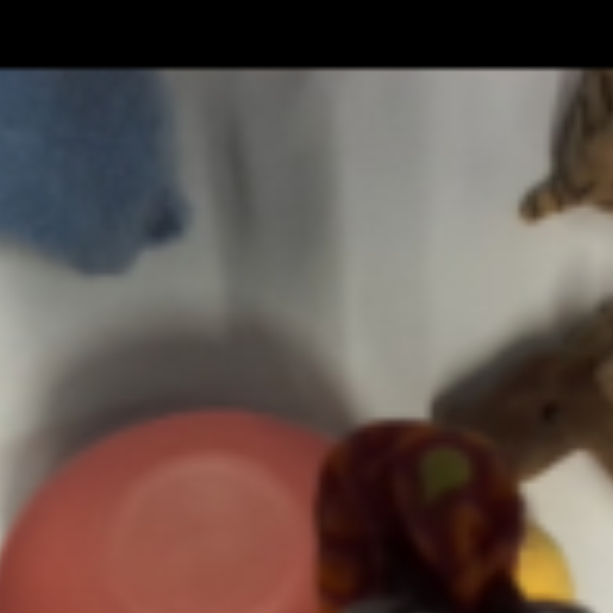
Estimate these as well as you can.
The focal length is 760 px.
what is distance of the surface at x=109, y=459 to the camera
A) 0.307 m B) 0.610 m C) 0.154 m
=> A
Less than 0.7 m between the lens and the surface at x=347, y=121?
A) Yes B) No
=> A
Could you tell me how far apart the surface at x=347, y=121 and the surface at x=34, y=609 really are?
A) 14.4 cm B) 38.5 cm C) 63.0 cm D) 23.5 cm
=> D
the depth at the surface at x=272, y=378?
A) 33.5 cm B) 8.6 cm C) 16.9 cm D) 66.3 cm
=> A
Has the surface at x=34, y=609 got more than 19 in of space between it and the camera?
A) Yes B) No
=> B
